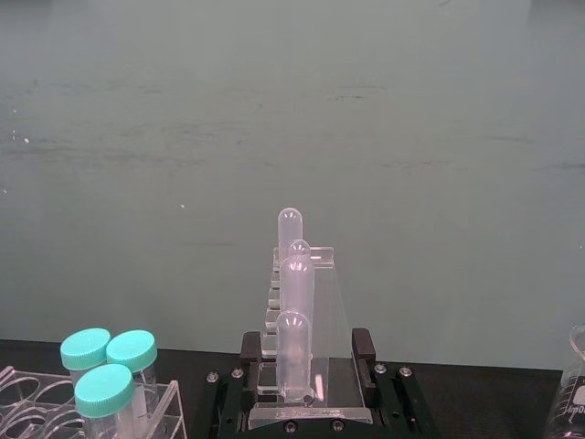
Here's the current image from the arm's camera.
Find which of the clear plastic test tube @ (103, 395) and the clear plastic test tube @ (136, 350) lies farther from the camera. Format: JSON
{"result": "clear plastic test tube @ (136, 350)"}
